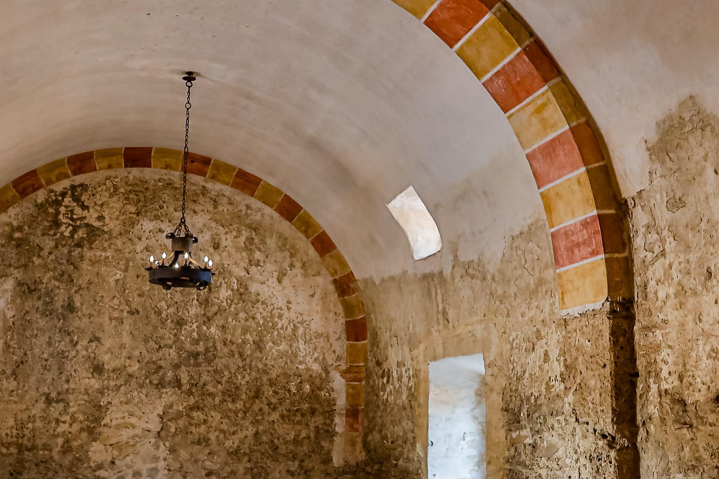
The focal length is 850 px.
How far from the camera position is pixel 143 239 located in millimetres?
10167

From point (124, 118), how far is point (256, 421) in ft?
12.2

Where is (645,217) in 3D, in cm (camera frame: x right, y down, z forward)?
(174, -13, 506)

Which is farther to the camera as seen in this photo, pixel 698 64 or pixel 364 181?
pixel 364 181

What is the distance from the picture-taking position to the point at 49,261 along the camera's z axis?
32.4ft

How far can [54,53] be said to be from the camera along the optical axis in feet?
23.3

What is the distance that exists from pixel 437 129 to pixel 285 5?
4.87 ft

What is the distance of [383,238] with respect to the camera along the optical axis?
29.3 feet

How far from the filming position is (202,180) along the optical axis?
10418 millimetres

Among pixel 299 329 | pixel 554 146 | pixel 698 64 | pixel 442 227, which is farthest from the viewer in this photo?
pixel 299 329

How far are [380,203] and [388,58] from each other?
87.3 inches

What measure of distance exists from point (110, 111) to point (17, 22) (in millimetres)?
2594

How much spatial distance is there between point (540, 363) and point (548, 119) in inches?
69.2

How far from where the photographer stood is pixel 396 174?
7.83 meters

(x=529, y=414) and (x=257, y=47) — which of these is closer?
(x=529, y=414)

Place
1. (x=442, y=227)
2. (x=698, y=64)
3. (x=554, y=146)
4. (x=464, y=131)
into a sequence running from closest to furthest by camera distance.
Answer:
(x=698, y=64)
(x=554, y=146)
(x=464, y=131)
(x=442, y=227)

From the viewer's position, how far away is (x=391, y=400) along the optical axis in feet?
30.3

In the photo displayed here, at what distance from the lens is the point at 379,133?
296 inches

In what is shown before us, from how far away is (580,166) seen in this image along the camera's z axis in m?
5.32

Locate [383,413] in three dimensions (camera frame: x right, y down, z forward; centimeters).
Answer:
(28, 197, 945)

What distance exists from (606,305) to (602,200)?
2.16 feet

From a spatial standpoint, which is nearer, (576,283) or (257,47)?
(576,283)

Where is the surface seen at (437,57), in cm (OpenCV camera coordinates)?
(57, -129, 613)
